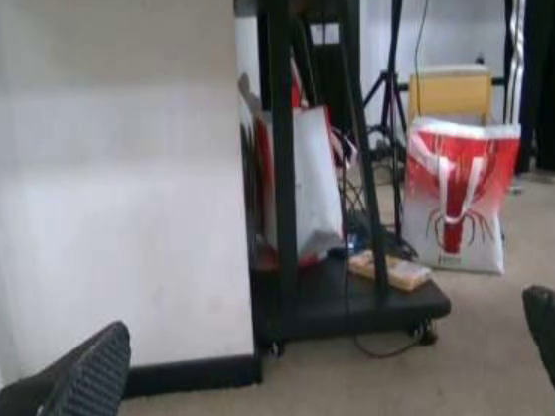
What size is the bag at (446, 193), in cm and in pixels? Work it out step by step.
Physical size ~ 26.0 cm
Opposite edges: (405, 190), (503, 199)
Size in pixels = sqrt((503 - 405)**2 + (199 - 190)**2) = 98 px
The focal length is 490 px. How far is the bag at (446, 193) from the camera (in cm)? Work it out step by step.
Depth = focal length * physical size / size in pixels = 490 * 26.0 / 98 = 130.0 cm
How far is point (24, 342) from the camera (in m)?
0.885
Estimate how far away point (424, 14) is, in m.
2.810
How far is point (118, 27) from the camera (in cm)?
77.4
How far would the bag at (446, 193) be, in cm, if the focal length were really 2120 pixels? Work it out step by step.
Depth = focal length * physical size / size in pixels = 2120 * 26.0 / 98 = 562.4 cm
